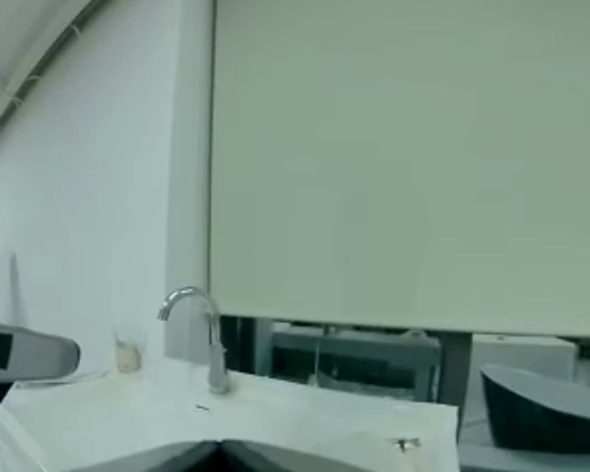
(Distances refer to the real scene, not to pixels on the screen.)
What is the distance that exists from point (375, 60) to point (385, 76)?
66 millimetres

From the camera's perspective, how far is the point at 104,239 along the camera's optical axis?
3.207ft

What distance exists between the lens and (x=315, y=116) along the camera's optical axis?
89.5cm

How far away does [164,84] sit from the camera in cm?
96.2

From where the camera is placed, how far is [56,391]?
0.519 metres

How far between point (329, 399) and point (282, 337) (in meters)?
0.867

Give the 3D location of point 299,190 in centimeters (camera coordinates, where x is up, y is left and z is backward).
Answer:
(13.2, -1.6, -88.0)

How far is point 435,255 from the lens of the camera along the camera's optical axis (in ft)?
2.329

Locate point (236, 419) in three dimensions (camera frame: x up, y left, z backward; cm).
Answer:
(-37.4, 10.8, -53.4)

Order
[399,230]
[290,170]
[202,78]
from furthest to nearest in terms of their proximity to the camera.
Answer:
[202,78], [290,170], [399,230]

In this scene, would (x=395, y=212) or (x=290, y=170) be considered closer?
(x=395, y=212)

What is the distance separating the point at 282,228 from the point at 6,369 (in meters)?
0.801

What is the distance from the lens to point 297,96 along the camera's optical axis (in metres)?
0.931

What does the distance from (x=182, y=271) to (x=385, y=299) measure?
59.0 centimetres

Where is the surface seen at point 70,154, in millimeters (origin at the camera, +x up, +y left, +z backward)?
(447, 1066, -1214)

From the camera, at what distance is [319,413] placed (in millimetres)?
541

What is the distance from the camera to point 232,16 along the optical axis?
1115mm

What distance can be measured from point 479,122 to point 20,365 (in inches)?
36.35

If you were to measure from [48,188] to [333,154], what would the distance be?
4.834 ft

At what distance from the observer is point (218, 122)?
1054 mm

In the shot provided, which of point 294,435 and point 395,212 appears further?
point 395,212

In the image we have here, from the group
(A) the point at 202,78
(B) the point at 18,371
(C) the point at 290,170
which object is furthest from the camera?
(A) the point at 202,78

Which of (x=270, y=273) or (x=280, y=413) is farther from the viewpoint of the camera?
(x=270, y=273)
